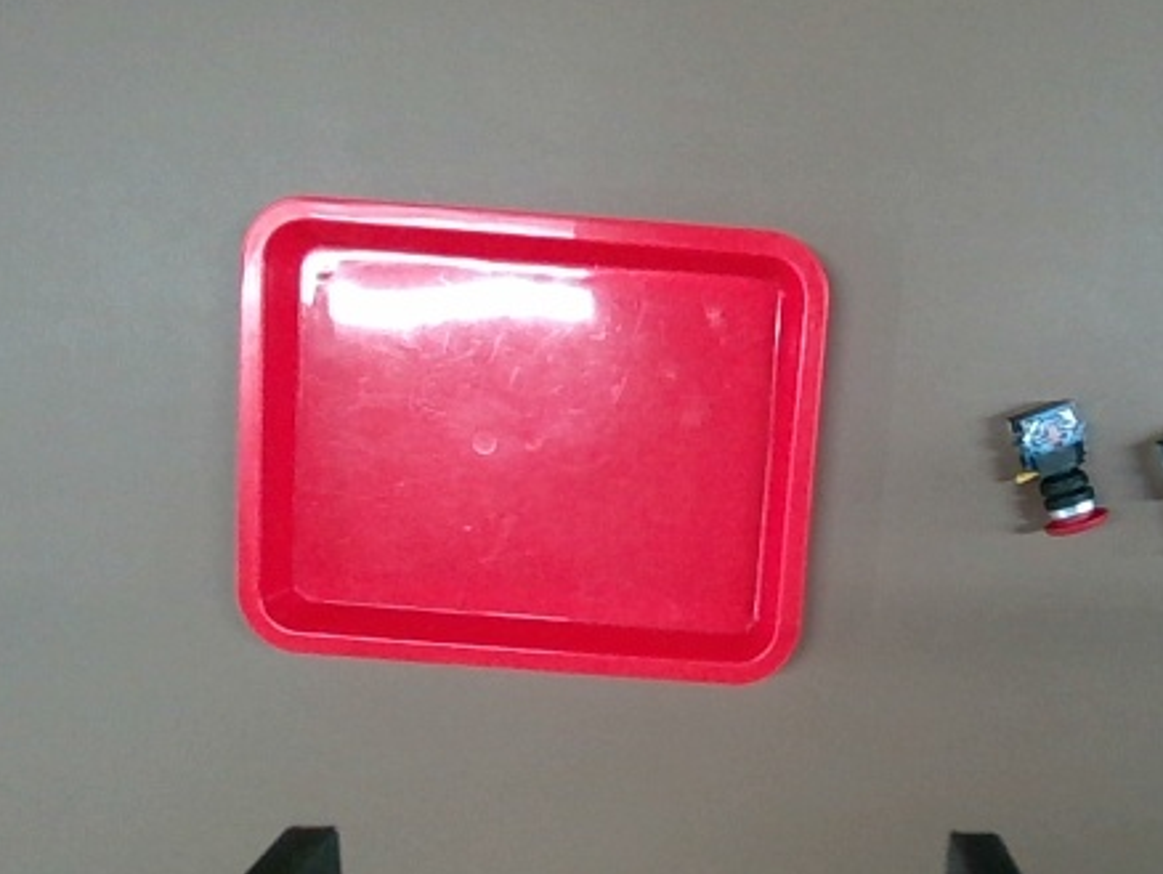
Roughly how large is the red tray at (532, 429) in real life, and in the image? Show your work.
True size ≈ 33.1 cm
Edge pixels: (243, 420), (813, 461)
Apparent size = √((813 − 243)² + (461 − 420)²) = 571 px
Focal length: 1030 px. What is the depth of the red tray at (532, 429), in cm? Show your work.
Distance = focal length × true size ÷ apparent size = 1030 × 33.1 ÷ 571 = 59.7 cm
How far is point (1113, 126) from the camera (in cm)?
60.4
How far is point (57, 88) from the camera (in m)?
0.591
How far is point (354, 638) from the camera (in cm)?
61.2
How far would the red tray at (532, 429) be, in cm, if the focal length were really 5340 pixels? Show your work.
Distance = focal length × true size ÷ apparent size = 5340 × 33.1 ÷ 571 = 309.6 cm
